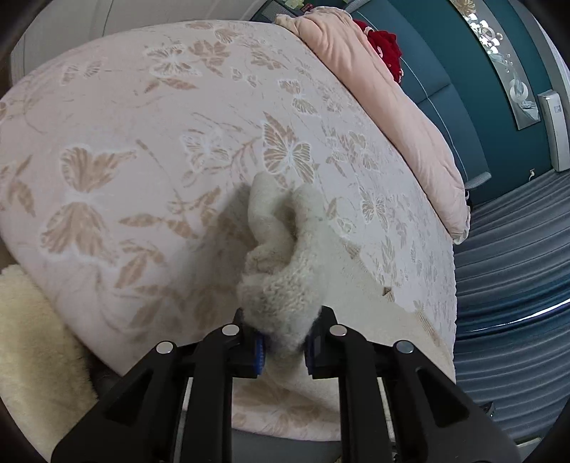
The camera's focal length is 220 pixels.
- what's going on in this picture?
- A black gripper is over a crumpled beige cloth on a bed with a floral sheet, with a rolled-back pink cover along one side and grey curtains nearby.
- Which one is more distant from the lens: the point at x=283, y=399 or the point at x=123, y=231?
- the point at x=283, y=399
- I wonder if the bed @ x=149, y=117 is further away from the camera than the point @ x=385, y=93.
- nope
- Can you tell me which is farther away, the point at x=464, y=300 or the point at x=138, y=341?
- the point at x=464, y=300
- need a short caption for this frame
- Gripper over crumpled cloth on a bed
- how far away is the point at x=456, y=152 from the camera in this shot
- roughly 55.3 inches
